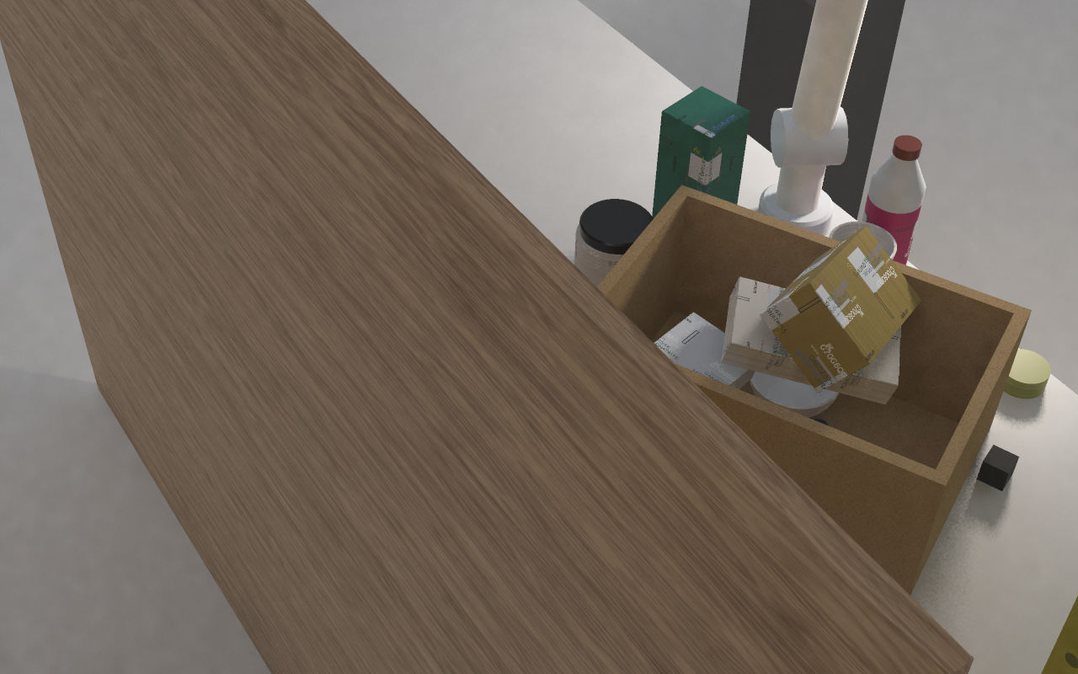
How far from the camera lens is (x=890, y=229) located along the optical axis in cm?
162.1

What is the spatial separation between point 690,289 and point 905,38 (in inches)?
97.19

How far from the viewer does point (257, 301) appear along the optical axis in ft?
5.094

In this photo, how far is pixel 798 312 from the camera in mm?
1339

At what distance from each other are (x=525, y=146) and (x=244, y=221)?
19.69 inches

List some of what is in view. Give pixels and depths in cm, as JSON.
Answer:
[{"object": "cylinder", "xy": [1027, 375], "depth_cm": 154.8}, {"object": "cube", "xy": [997, 468], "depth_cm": 144.6}]

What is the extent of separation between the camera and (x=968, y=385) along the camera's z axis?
1.487m

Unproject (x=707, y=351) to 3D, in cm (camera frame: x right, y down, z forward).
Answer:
(16.5, 1.4, 140.8)

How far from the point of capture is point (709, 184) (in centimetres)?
160.2

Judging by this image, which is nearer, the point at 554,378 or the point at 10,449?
the point at 554,378

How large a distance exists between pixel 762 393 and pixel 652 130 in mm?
527

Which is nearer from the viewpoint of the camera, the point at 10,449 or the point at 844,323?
the point at 844,323

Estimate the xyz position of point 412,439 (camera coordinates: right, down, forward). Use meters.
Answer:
(-0.113, 0.091, 1.279)

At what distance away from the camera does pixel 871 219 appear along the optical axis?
1.630 metres

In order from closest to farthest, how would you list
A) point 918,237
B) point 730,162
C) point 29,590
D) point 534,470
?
1. point 534,470
2. point 730,162
3. point 29,590
4. point 918,237

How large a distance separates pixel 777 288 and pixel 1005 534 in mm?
331

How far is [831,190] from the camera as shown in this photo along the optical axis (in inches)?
121.97

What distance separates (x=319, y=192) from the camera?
1.238 metres
